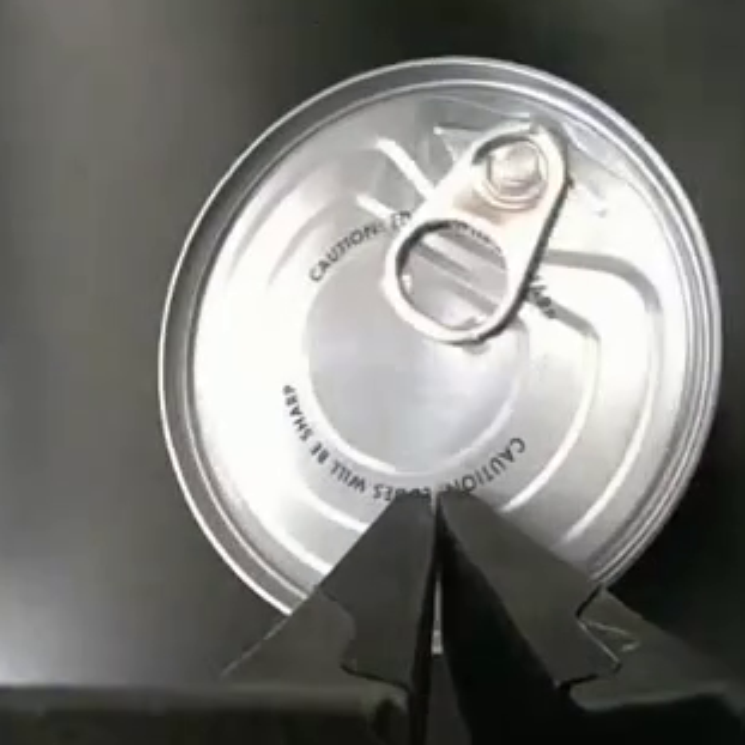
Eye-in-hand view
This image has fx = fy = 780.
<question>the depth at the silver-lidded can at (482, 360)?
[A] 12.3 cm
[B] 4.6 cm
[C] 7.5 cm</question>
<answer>[A]</answer>
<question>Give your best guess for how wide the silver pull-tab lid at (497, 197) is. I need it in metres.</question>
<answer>0.020 m</answer>
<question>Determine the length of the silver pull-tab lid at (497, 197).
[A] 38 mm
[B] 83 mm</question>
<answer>[A]</answer>
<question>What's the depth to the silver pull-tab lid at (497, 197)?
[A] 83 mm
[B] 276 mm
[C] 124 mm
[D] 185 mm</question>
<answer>[C]</answer>
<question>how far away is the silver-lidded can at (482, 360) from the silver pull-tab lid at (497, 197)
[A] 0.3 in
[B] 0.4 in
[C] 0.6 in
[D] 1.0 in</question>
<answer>[D]</answer>
